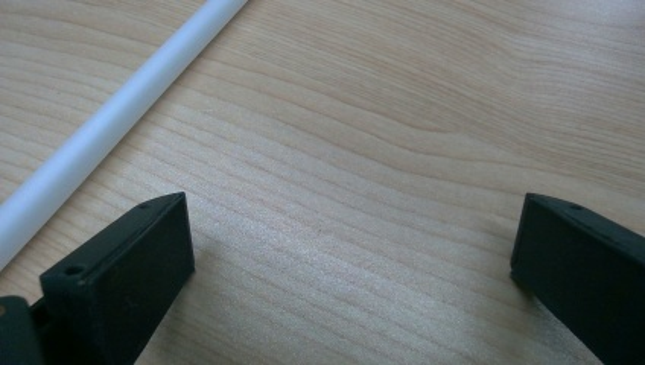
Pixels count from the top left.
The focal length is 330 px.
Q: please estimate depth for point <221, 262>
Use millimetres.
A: 97 mm
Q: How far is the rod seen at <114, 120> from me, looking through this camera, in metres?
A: 0.114 m
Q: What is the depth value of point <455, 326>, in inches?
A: 3.5 in
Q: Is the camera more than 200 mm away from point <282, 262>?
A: No
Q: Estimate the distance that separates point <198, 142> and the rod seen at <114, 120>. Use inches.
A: 1.2 in
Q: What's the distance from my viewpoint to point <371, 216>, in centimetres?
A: 10.2 cm
